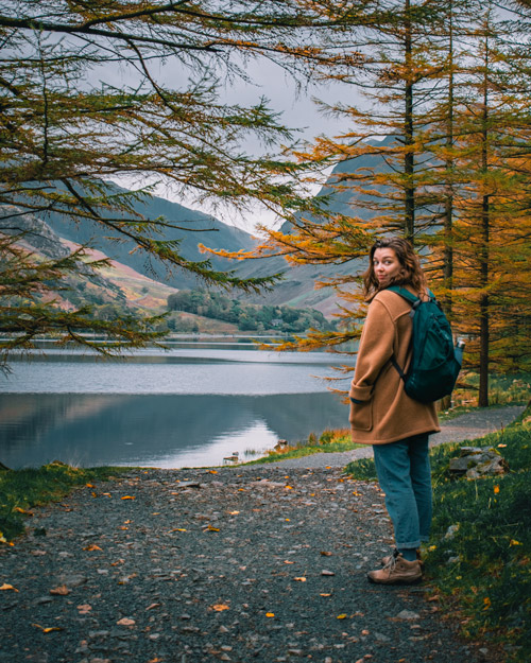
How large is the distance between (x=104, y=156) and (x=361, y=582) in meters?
4.55

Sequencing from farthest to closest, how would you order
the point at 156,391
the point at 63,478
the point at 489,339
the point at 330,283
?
the point at 156,391 → the point at 489,339 → the point at 330,283 → the point at 63,478

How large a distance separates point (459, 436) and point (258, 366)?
50366mm

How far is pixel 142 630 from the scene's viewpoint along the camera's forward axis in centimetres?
286

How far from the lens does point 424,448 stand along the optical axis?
334 centimetres

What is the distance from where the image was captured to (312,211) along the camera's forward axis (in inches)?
263

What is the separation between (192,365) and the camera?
57781 millimetres

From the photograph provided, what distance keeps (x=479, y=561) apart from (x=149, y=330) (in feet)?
19.3

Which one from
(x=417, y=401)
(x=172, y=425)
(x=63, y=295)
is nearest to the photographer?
(x=417, y=401)

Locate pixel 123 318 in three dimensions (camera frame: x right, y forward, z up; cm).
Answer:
(-198, 764, 18)

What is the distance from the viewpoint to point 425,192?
43.5ft

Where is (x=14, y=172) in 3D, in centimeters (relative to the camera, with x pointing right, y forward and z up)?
(-247, 539, 157)

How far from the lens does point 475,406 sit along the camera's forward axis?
17109 mm

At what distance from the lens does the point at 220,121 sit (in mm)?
5836

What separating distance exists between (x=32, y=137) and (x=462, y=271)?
15047mm

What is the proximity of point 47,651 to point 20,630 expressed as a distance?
0.30 m

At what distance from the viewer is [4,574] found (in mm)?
3600

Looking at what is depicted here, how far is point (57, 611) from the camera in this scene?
120 inches

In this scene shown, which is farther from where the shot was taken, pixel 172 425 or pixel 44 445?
pixel 172 425

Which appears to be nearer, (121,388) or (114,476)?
(114,476)

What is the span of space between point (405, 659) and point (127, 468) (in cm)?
687

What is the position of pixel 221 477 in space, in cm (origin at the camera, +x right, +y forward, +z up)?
(-63, 785, -210)

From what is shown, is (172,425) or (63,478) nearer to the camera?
(63,478)
